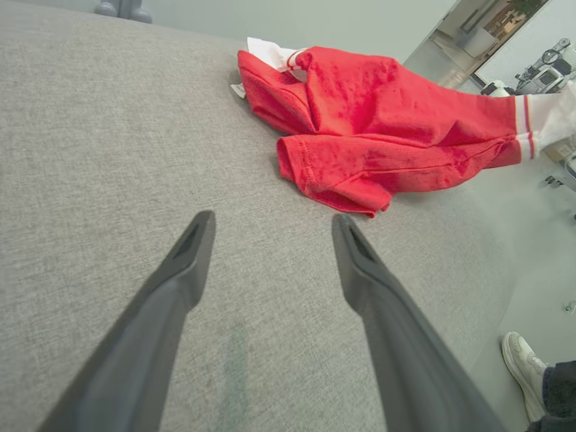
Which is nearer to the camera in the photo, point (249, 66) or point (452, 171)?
point (249, 66)

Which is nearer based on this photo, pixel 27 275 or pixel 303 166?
pixel 27 275

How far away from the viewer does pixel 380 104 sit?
28.1cm

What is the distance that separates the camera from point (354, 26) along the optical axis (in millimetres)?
844

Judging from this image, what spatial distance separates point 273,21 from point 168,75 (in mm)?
579

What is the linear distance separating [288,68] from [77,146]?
198 mm

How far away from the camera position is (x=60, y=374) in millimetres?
113

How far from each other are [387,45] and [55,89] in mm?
1069

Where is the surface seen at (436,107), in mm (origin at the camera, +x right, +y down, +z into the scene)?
(152, -112, 306)

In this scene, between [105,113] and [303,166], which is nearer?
[105,113]

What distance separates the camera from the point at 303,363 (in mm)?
177

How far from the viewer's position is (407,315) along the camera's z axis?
6.9cm

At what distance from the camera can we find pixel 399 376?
0.061 m

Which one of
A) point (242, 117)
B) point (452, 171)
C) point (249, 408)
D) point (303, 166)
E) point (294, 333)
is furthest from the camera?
point (452, 171)

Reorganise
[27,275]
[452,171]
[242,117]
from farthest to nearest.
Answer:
[452,171]
[242,117]
[27,275]

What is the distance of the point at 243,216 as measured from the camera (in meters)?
0.201

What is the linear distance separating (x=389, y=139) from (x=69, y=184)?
0.250 m

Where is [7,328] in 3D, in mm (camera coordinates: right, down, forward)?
(-117, 48, 110)

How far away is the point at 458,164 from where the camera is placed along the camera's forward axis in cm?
30.9

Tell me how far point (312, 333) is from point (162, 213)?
12.0 centimetres

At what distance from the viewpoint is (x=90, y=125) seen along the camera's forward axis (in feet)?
0.577

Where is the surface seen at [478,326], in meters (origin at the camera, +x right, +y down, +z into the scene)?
(0.193, 0.113, 0.311)

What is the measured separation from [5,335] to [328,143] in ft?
0.753
